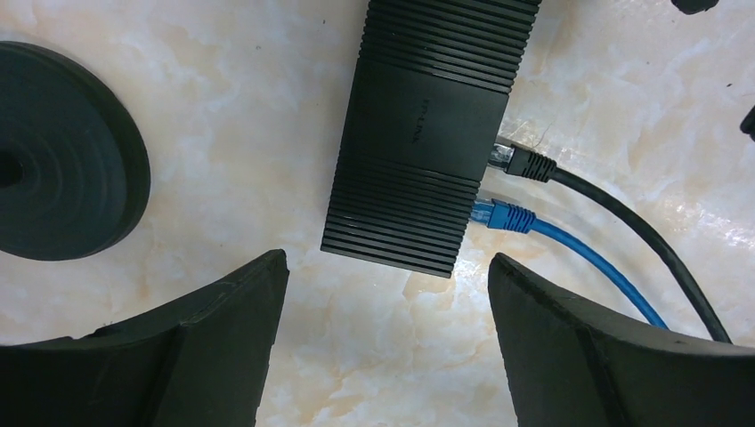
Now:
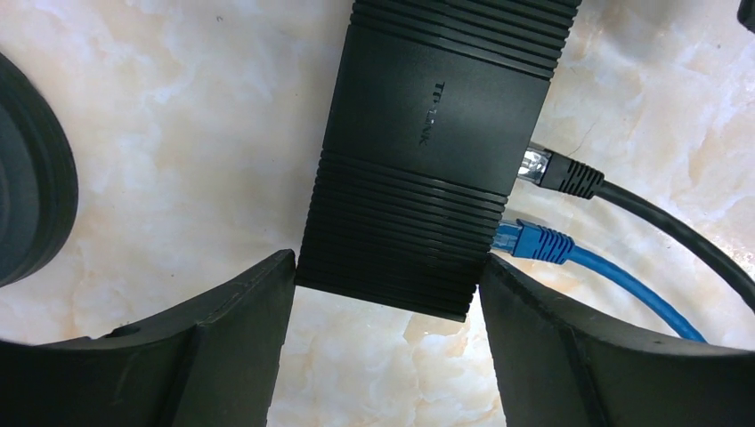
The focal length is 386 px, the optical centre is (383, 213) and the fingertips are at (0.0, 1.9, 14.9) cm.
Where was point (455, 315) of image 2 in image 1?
[442, 272]
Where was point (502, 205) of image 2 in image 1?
[476, 188]
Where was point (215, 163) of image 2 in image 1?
[254, 158]
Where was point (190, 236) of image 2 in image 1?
[235, 214]
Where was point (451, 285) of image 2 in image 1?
[439, 249]
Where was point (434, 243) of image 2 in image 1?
[425, 218]
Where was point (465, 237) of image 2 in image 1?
[448, 213]
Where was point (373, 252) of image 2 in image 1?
[377, 224]
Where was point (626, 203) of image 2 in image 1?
[575, 185]
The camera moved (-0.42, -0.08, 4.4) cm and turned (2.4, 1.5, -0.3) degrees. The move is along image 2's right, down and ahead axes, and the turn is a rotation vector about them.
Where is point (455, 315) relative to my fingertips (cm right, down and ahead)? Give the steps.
Match in image 1: (442, 272)
Lens distortion: small
Corrected for the turn = (442, 272) rotated by (-2.4, -1.5, 0.3) degrees = (432, 289)
Shift in y = 289 − 315 = -26 px
Pixels from centre = 289 − 213 = 76 px
Depth = (focal length × move down − pixels from centre × move ahead) ÷ shift = (386 × (-0.08) − 76 × 4.4) ÷ (-26) = (-30.88 − 334.4) ÷ (-26) = -365.28 ÷ (-26) = 14.0 cm
Right of the camera = (x − centre x) × depth ÷ focal length = (455 − 383) × 14.0 ÷ 386 = 2.6 cm
Down from the camera = (y − centre y) × depth ÷ focal length = (315 − 213) × 14.0 ÷ 386 = 3.7 cm
From the fingertips = (right, down, depth) − fingertips = (2.6, 3.7, 14.0) − (0.0, 1.9, 14.9) = (2.6, 1.8, -0.9) cm
Between the fingers? maybe
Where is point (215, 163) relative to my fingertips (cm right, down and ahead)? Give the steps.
Match in image 1: (254, 158)
Lens distortion: small
Corrected for the turn = (254, 158) rotated by (-2.4, -1.5, 0.3) degrees = (244, 173)
Shift in x = 244 − 215 = 29 px
Pixels from centre = 244 − 383 = -139 px
Depth = (focal length × move right − pixels from centre × move ahead) ÷ shift = (386 × (-0.42) − (-139) × 4.4) ÷ 29 = (-162.12 − (-611.6)) ÷ 29 = 449.48 ÷ 29 = 15.5 cm
Right of the camera = (x − centre x) × depth ÷ focal length = (215 − 383) × 15.5 ÷ 386 = -6.7 cm
Down from the camera = (y − centre y) × depth ÷ focal length = (163 − 213) × 15.5 ÷ 386 = -2.0 cm
From the fingertips = (right, down, depth) − fingertips = (-6.7, -2.0, 15.5) − (0.0, 1.9, 14.9) = (-6.7, -3.9, 0.6) cm
Between the fingers? no
